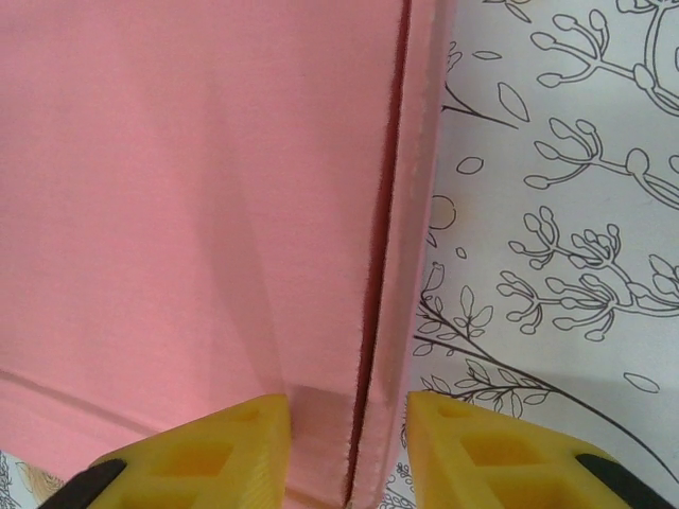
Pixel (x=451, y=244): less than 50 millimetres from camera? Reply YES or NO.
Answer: NO
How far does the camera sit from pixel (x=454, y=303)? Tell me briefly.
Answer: Somewhere near 106 millimetres.
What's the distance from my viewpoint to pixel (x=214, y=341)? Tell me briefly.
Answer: Looks like 104 millimetres.
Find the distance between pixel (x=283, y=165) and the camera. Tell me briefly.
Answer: Looks like 95 millimetres.
